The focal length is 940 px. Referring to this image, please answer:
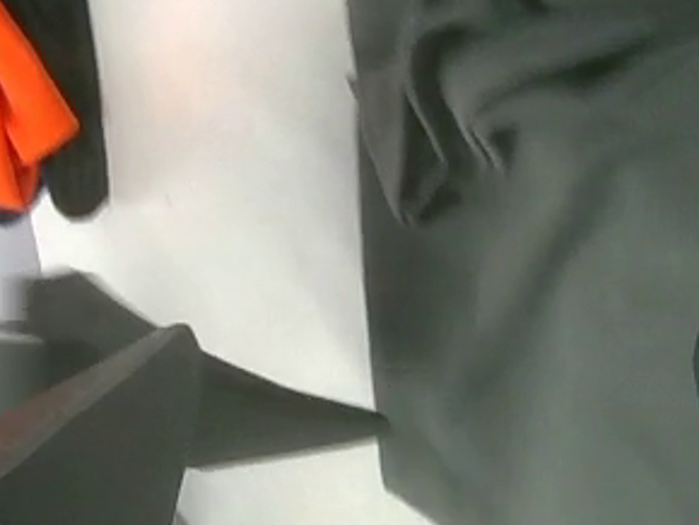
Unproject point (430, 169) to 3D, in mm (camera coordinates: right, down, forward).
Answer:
(25, -28, 280)

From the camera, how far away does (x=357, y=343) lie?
37.1 centimetres

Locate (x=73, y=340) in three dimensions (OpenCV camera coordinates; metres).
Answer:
(-0.067, 0.019, 0.239)

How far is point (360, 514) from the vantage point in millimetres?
419

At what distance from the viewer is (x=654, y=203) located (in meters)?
0.22

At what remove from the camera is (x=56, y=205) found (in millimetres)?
579

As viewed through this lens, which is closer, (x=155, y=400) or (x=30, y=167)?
(x=155, y=400)

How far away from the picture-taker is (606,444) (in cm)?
26.3

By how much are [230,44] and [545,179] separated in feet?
0.61

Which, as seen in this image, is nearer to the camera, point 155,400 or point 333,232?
point 155,400

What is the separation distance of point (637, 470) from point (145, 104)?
1.071ft

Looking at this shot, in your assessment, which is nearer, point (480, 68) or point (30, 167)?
point (480, 68)

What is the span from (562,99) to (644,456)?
3.93 inches

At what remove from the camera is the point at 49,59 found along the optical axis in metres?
0.53

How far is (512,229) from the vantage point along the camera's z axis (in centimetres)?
26.8

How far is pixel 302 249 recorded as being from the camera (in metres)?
0.39

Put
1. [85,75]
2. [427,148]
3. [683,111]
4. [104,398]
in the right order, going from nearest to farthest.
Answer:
[104,398] → [683,111] → [427,148] → [85,75]

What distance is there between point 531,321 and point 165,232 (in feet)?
0.96

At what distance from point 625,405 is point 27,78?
39.1 cm

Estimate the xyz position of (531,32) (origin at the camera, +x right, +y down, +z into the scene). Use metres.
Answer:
(0.045, -0.056, 0.226)

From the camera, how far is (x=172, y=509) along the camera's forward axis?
0.14 meters

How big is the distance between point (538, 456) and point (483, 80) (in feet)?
0.40

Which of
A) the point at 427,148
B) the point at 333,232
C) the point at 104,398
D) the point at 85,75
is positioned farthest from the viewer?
the point at 85,75
